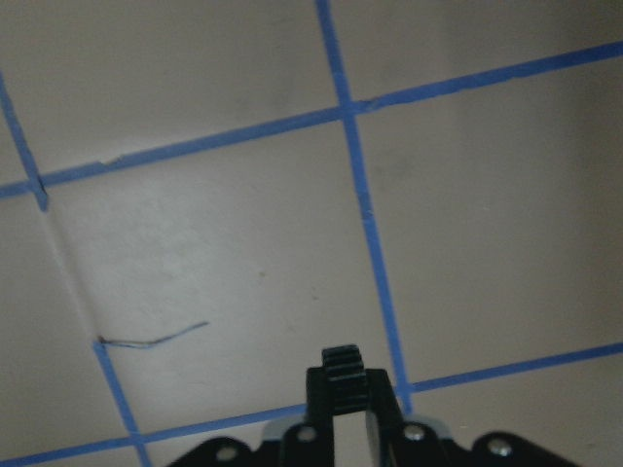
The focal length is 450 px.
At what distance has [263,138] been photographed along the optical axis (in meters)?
0.341

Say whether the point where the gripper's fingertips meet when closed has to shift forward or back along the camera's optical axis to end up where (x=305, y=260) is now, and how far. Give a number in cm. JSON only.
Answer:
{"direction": "forward", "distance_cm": 20.7}

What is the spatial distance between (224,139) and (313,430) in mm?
267

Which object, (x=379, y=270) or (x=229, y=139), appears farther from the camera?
(x=379, y=270)

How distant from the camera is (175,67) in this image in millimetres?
327

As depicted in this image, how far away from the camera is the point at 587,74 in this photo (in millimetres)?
328

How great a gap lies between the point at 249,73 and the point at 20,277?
0.251 metres

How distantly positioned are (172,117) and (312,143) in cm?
10.6

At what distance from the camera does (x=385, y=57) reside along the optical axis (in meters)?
0.326

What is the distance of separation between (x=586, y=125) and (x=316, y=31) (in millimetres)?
212

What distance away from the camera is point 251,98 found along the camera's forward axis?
333mm

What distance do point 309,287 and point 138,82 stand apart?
203 millimetres

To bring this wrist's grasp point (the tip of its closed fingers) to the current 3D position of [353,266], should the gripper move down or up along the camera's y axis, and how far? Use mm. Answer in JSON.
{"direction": "up", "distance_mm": 31}

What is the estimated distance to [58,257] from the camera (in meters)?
0.366

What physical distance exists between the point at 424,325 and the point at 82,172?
301 mm

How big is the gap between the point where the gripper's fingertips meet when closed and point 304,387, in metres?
0.251

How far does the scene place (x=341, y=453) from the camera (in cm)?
41.7

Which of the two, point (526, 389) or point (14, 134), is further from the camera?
point (526, 389)

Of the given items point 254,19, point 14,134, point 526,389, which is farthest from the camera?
point 526,389

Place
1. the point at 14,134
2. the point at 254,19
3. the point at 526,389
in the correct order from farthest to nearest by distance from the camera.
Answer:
1. the point at 526,389
2. the point at 14,134
3. the point at 254,19

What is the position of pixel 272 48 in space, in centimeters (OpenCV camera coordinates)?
(-3.0, -13.3, 32.4)

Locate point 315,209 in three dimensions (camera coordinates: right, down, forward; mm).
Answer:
(2, -19, 355)

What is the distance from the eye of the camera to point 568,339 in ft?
1.264

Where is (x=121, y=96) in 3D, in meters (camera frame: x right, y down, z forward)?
(-0.141, -0.101, 0.333)

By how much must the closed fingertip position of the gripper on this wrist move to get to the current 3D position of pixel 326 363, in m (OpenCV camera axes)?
(-0.007, -0.013, -0.004)

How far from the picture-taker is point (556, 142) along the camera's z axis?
341 millimetres

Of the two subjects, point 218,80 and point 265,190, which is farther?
point 265,190
